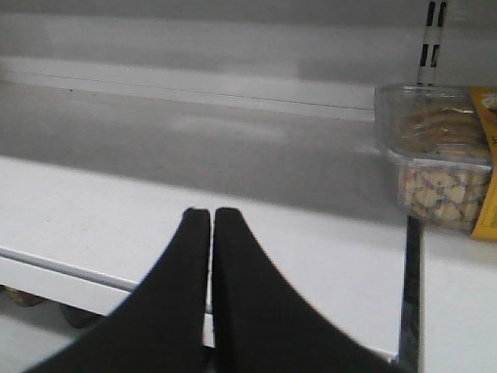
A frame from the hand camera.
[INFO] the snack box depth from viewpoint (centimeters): 39.4
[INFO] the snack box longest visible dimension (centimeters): 15.4
